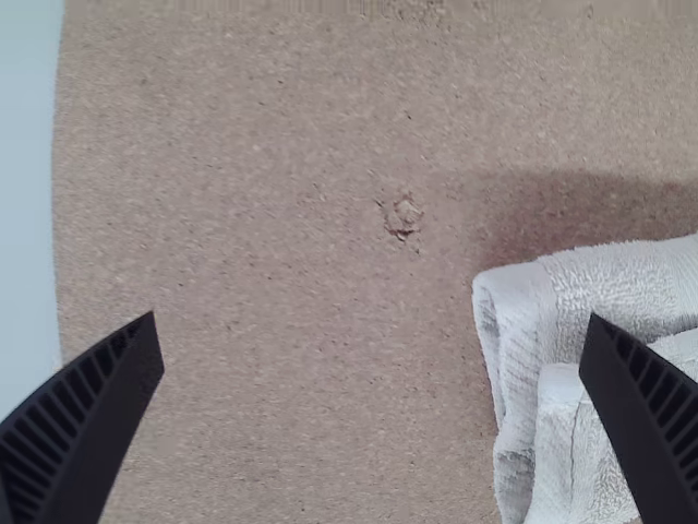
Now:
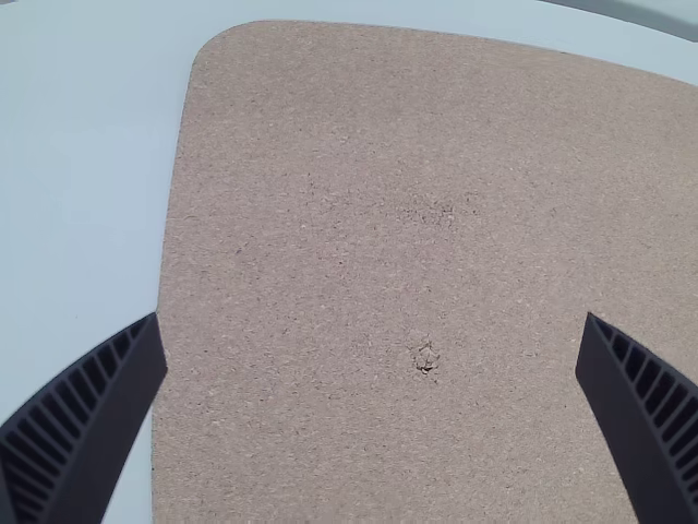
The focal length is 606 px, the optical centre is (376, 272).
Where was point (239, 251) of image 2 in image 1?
[144, 81]
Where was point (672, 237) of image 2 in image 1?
out of view
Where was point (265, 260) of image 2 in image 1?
[178, 90]
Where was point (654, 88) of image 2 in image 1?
out of view
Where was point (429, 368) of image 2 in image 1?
[408, 231]
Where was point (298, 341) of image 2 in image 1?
[223, 199]
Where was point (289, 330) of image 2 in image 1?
[211, 185]
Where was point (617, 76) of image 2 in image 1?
out of view
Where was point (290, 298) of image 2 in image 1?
[212, 140]
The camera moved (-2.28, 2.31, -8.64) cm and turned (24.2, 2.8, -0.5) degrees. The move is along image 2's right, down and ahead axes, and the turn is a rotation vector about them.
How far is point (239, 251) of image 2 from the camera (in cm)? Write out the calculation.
Match in image 1: (144, 81)
Lens distortion: too large to triangulate
Depth ≈ 26.8 cm
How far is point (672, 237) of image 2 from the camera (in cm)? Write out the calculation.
Match in image 1: out of view, so can't triangulate
Depth ≈ 30.8 cm
